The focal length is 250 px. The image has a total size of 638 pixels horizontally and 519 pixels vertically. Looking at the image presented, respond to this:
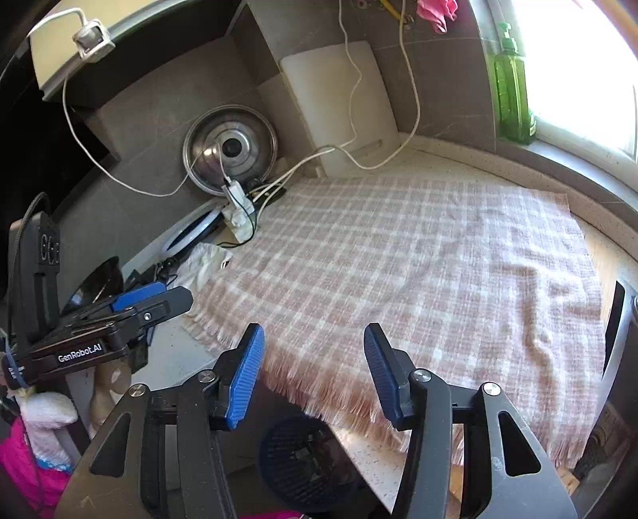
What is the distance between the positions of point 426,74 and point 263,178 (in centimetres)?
57.3

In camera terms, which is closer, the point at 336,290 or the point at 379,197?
the point at 336,290

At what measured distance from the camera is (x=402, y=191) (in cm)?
47.1

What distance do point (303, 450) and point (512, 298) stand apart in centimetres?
61.7

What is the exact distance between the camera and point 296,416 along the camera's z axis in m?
0.464

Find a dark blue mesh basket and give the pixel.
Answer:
[287, 451]

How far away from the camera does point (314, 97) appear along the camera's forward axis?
1.612ft

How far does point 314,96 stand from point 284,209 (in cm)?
29.2

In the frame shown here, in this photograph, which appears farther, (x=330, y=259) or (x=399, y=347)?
(x=330, y=259)

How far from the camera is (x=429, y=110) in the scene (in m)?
0.491

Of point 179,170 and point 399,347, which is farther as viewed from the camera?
point 179,170

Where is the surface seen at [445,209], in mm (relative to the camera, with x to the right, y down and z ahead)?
(235, -101, 391)

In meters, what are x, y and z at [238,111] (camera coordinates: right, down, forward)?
(-0.239, -0.477, 0.628)

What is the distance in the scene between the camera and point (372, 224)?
43.0 cm

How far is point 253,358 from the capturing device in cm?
9.9

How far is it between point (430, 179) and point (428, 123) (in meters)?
0.207

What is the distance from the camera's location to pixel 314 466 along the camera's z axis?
487 mm

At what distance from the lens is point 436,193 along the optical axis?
433 mm
